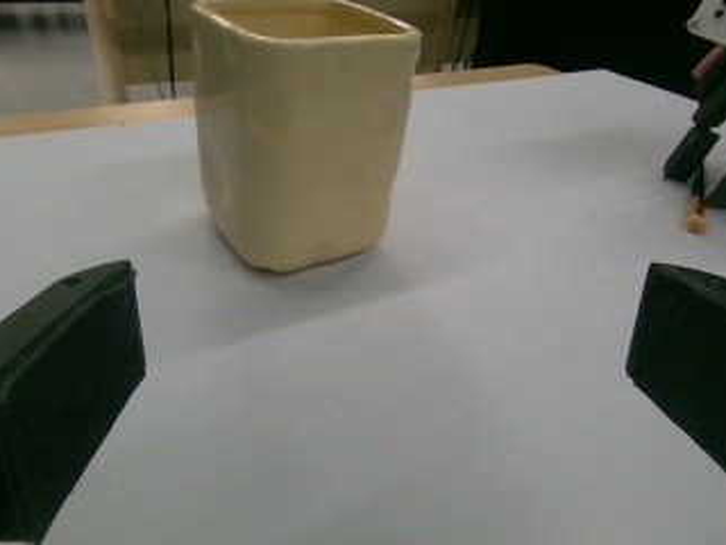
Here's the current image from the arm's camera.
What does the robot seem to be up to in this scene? It may be approaching the cream container on the table, while something dark at the right seems to hold a thin stick.
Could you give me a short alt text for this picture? Gripper's view of a cream ceramic cup on a white tabletop
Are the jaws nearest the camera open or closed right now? Open, with a wide gap
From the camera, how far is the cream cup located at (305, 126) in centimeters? 19.5
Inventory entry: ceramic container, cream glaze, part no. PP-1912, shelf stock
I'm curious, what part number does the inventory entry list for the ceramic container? The entry lists part number PP-1912.
